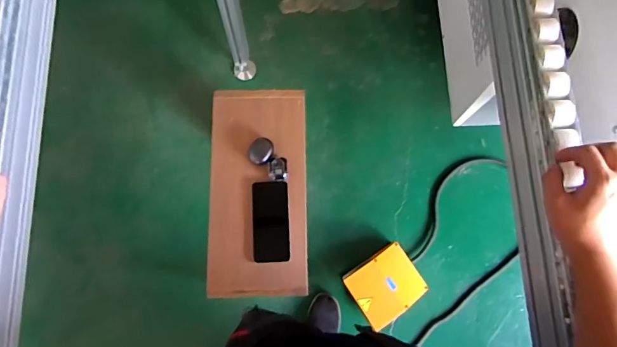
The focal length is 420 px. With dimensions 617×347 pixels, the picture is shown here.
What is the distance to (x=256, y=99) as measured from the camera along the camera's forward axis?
2.876ft

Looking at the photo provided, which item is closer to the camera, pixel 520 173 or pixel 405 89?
pixel 520 173

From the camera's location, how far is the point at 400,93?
1342 millimetres

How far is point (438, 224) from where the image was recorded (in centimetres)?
129.9

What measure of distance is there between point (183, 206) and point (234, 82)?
1.491 ft

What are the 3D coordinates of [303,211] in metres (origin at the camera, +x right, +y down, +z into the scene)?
(-0.010, 0.076, 0.843)

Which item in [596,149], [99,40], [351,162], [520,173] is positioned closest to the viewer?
[596,149]

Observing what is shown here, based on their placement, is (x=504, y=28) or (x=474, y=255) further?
(x=474, y=255)

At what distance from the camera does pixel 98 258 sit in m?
1.318

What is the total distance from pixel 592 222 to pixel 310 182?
0.962 m

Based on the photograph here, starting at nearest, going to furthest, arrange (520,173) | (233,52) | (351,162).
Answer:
(520,173)
(233,52)
(351,162)

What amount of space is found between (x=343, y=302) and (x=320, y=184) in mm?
367

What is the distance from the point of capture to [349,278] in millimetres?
1182

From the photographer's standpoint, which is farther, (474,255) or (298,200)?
(474,255)

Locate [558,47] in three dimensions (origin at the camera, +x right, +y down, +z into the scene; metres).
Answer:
(0.320, -0.160, 0.538)

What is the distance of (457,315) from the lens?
1.320 metres

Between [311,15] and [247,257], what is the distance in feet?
3.330

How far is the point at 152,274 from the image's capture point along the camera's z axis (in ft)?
4.188

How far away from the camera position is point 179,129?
137.6 centimetres

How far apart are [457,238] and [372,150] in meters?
0.381

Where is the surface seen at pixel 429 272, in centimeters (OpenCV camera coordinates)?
(36.5, 29.8, 127.0)

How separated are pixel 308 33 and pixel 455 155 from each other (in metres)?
0.655

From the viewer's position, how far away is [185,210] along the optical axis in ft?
4.220
